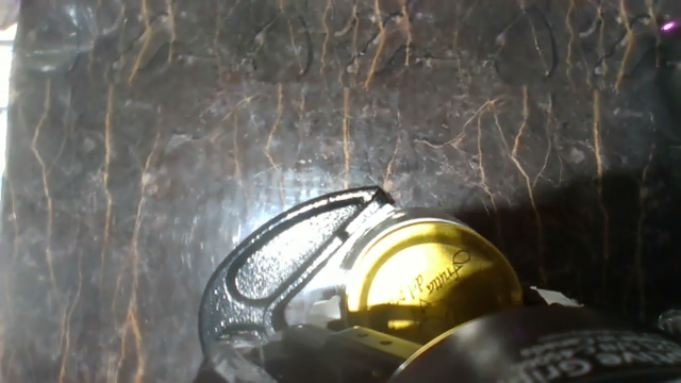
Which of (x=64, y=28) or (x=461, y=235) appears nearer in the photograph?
(x=461, y=235)

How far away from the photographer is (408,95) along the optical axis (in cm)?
29.2

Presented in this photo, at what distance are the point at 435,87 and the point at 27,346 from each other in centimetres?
29.1

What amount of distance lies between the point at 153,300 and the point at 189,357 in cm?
4.0

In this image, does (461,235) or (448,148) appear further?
(448,148)

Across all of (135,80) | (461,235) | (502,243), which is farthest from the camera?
(135,80)

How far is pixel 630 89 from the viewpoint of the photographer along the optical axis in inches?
11.23

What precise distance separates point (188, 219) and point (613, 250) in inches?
9.80

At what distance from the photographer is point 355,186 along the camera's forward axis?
288mm

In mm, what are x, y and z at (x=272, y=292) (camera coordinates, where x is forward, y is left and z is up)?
(273, 42, -55)

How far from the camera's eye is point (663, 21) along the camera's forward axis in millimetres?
288

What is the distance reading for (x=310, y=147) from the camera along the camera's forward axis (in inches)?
11.49

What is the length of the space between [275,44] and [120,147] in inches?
4.50

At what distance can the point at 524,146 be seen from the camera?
0.28 metres

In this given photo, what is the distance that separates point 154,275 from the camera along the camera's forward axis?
0.949 feet

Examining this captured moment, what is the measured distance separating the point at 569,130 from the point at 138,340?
0.28 meters

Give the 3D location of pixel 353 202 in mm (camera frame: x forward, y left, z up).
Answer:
(278, -4, -5)

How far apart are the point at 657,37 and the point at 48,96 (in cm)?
37.4

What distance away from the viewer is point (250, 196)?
291 mm

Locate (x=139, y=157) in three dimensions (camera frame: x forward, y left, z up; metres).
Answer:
(0.296, 0.127, 0.023)

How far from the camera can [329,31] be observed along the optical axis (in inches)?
11.73

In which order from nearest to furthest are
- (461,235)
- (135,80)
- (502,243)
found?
(461,235) < (502,243) < (135,80)
